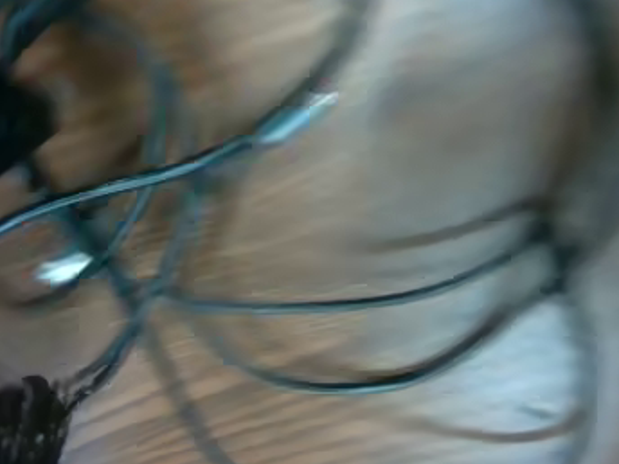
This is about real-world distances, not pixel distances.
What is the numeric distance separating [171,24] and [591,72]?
149 mm

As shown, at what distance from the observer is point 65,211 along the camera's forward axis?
0.898ft

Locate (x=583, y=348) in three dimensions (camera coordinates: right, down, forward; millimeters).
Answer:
(105, 44, 216)

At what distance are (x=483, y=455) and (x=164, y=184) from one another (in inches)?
7.09

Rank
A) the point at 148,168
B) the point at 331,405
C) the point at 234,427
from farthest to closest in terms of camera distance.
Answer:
1. the point at 234,427
2. the point at 331,405
3. the point at 148,168

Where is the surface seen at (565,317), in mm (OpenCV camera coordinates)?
(97, 32, 213)

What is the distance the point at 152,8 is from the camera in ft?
0.712

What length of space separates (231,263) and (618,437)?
0.174 m

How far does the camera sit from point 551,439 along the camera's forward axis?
9.40 inches

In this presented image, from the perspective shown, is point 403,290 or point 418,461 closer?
point 403,290

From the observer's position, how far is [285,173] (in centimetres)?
22.8

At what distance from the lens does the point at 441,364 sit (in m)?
0.241

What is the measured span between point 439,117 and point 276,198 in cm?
7.3

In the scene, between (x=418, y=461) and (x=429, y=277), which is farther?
(x=418, y=461)

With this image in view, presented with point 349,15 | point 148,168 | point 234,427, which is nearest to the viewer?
point 349,15

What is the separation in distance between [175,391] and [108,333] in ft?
0.142

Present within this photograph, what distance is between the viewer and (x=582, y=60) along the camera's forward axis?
17.4 cm

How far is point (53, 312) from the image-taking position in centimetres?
30.6

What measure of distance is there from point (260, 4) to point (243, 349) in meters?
0.152

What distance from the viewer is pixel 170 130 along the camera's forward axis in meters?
0.237

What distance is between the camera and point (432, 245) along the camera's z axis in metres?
0.220

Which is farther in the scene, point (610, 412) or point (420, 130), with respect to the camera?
point (610, 412)

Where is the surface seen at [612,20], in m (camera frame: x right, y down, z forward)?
(0.093, -0.065, 0.167)
